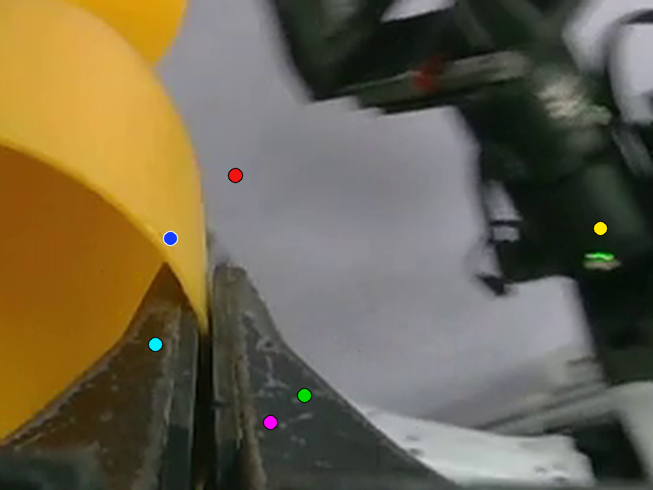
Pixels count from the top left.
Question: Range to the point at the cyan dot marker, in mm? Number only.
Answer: 119

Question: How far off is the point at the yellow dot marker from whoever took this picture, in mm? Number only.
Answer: 407

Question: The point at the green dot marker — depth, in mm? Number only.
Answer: 107

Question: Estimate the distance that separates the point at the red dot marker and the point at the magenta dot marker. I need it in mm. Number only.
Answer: 743

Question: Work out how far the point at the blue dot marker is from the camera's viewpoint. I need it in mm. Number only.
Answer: 123

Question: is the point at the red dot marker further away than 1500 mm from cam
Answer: nope

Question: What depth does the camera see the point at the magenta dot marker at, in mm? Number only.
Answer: 97

